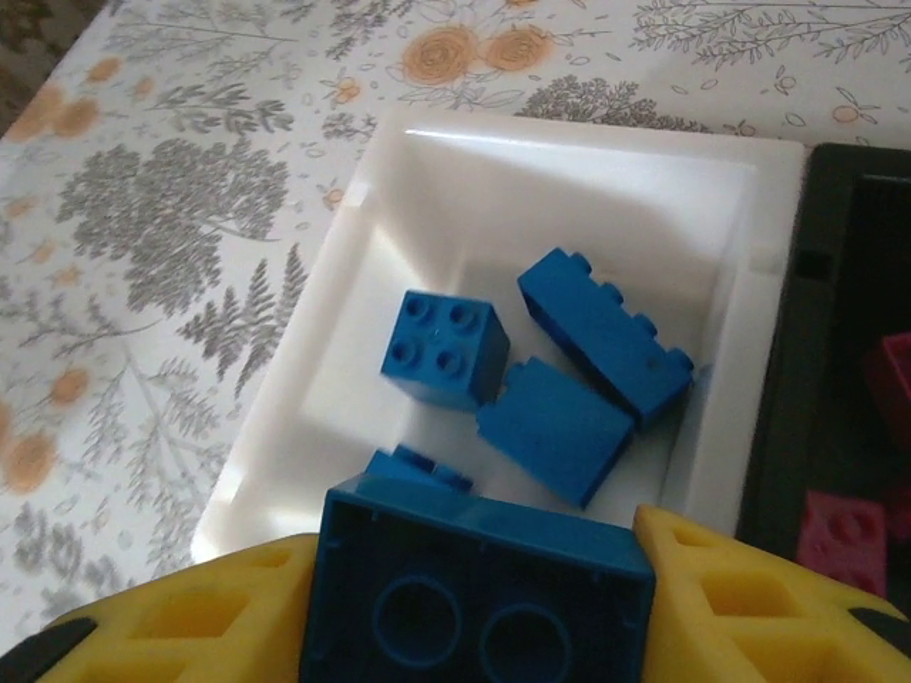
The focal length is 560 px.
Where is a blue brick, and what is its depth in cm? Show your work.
Pixel: (548, 420)
Opposite edges: (504, 392), (611, 467)
Apparent span = sqrt((611 - 504)^2 + (467 - 392)^2) = 131 px
Actual span ≈ 4.0 cm
Distance = focal length * actual span / apparent span = 560 * 4.0 / 131 = 17.1 cm
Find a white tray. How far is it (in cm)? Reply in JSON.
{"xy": [460, 198], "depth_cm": 19.6}
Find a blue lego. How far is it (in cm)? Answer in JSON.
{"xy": [447, 352], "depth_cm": 18.1}
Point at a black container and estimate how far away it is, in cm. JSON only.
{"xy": [846, 447], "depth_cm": 17.6}
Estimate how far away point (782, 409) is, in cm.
11.7
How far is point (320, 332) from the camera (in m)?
0.157
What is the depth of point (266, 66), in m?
0.320
